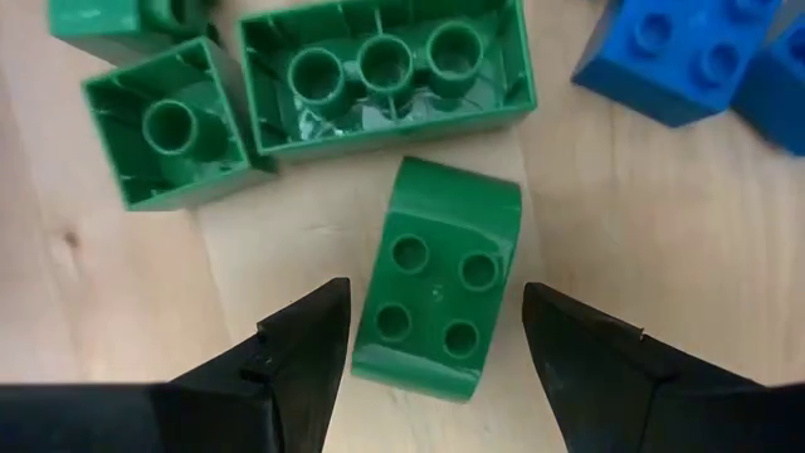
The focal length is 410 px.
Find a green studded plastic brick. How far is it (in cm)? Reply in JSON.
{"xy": [450, 228], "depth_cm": 10.1}
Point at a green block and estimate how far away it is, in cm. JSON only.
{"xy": [123, 30], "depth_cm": 8.9}
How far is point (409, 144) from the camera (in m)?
0.11
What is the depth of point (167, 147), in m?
0.10
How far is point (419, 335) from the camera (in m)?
0.10
